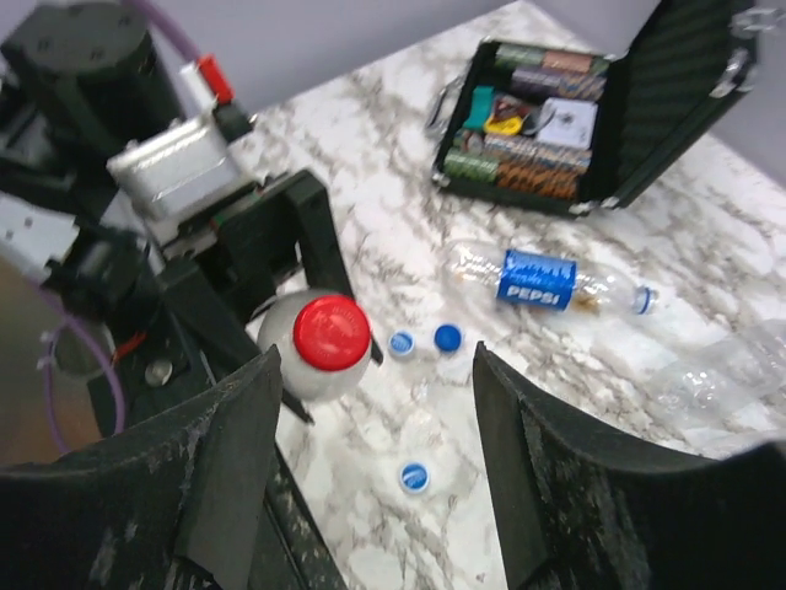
**Is it the red cap at [332, 332] or the blue cap at [413, 478] that's closer to the gripper fingers?**
The red cap.

